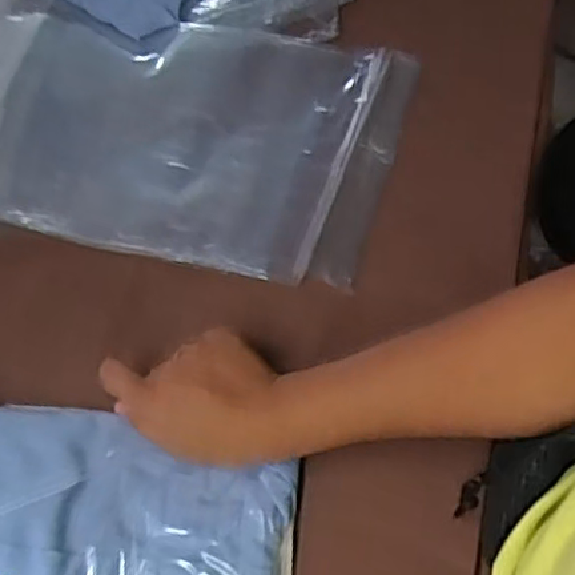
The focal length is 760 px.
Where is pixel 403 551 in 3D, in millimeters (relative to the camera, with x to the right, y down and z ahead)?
(70, 158, 464)

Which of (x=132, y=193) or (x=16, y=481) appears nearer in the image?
(x=16, y=481)

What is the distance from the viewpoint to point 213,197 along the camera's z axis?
0.592 m

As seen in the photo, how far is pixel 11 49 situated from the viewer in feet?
2.230

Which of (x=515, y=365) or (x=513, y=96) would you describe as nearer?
(x=515, y=365)

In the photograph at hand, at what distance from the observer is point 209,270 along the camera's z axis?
57.0cm

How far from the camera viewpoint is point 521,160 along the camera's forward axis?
585mm

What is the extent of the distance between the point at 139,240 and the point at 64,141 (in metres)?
0.125

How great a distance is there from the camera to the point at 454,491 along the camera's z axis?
1.544 feet

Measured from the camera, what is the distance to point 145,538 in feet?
1.513

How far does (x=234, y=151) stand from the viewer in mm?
614

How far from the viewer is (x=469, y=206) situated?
0.565 meters

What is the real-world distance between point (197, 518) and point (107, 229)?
23.3 centimetres

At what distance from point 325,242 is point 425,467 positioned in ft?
0.578

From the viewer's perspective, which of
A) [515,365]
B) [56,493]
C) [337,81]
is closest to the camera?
[515,365]

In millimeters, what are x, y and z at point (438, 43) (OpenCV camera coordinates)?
(134, -216, 650)

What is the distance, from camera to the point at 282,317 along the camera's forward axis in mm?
545

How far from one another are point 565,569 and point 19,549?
0.981ft

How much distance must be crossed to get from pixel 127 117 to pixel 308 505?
1.156ft

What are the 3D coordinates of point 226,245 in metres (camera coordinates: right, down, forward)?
(-0.045, -0.032, 0.571)

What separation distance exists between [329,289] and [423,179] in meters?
0.125

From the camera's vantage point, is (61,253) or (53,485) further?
(61,253)

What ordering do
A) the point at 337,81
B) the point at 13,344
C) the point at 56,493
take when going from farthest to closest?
the point at 337,81
the point at 13,344
the point at 56,493
